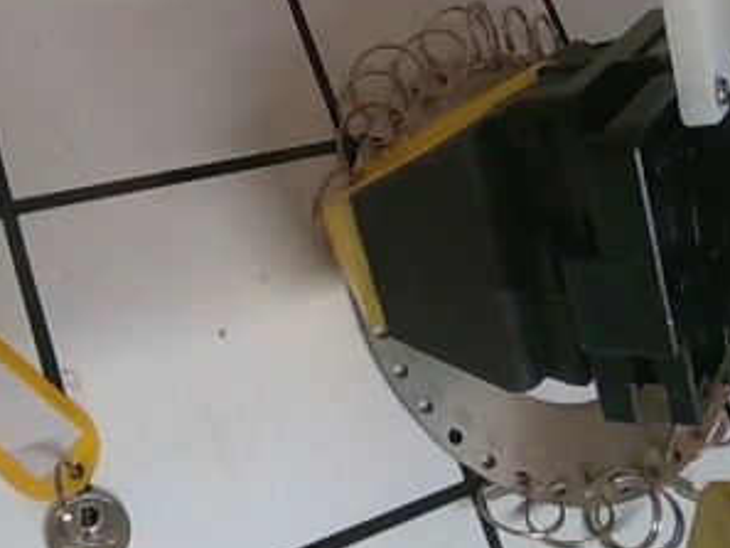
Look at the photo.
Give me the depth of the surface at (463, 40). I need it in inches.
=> about 12.5 inches
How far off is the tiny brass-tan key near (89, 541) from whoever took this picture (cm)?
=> about 21.8 centimetres
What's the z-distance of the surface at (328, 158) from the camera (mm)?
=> about 278 millimetres
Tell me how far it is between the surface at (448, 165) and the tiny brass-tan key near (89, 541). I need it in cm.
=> about 11.5 centimetres
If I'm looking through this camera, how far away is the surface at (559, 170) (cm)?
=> about 19.5 centimetres
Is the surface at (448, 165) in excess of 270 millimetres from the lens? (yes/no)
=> no
